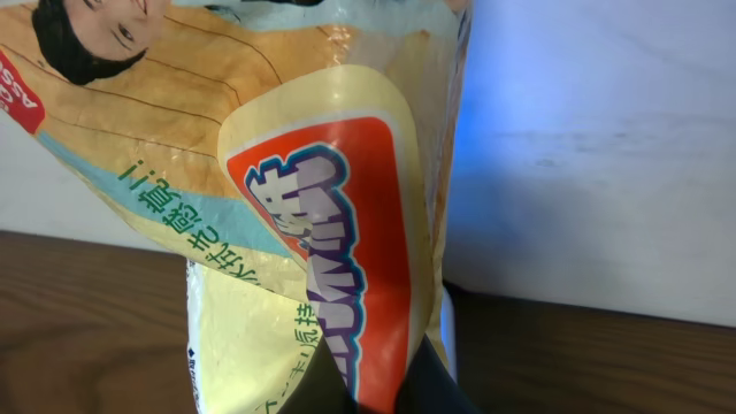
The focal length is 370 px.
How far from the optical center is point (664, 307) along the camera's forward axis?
0.760 ft

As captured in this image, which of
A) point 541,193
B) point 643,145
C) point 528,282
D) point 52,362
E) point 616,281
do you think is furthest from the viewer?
point 52,362

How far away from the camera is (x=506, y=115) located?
155mm

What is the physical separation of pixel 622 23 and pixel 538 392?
8.00 inches

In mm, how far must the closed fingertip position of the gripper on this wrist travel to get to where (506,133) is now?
112

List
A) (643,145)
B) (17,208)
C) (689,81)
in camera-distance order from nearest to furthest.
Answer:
(689,81)
(643,145)
(17,208)

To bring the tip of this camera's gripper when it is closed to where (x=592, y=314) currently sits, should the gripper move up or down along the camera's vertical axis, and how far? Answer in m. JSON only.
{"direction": "down", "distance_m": 0.039}

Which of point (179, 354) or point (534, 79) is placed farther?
point (179, 354)

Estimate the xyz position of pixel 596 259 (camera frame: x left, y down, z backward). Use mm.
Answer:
(-129, 30, -207)

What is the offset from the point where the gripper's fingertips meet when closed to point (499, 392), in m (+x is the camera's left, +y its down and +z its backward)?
(-0.083, 0.080, -0.132)

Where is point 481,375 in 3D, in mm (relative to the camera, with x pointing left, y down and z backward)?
(-74, 107, -234)

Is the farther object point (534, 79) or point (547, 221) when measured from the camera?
point (547, 221)

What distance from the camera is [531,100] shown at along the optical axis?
0.148 m

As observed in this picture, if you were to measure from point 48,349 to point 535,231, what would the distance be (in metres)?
0.344

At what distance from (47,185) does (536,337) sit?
0.369 meters

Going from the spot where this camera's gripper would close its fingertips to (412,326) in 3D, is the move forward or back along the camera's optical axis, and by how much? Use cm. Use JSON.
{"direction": "back", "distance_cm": 2.9}

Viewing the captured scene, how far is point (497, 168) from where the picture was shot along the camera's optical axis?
0.582ft

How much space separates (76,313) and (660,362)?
1.355 feet

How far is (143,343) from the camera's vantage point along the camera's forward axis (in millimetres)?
267

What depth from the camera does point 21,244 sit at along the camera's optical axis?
1.116 ft

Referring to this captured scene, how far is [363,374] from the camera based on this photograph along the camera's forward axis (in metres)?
0.065

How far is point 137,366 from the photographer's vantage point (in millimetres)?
257

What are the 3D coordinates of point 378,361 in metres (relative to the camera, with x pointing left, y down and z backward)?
(-0.002, 0.027, -0.065)

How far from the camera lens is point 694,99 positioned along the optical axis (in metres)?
0.132

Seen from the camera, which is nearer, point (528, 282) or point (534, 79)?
point (534, 79)

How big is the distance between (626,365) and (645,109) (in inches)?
6.77

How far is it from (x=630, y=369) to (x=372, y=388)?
0.789ft
